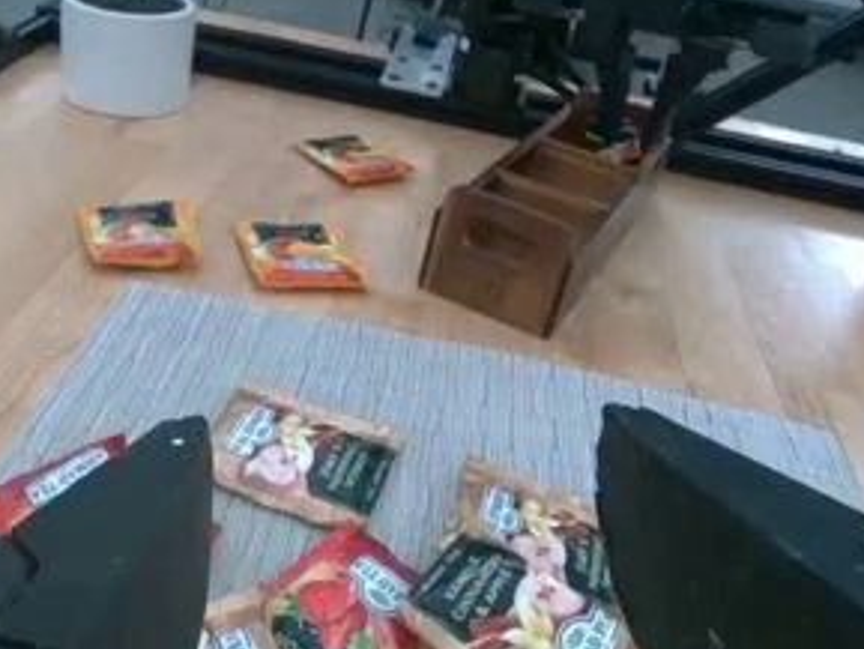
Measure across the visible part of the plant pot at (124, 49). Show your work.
Physical span ≈ 9.1 cm
Edges: (60, 44), (191, 56)
Apparent span = √((191 − 60)² + (56 − 44)²) = 132 px
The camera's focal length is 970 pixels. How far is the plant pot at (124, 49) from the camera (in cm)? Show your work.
Depth = focal length × physical span ÷ apparent span = 970 × 9.1 ÷ 132 = 66.9 cm
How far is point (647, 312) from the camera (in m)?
0.546
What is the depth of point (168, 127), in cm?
67.7
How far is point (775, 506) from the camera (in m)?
0.077
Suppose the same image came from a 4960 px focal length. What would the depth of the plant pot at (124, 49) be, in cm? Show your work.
Depth = focal length × physical span ÷ apparent span = 4960 × 9.1 ÷ 132 = 341.9 cm
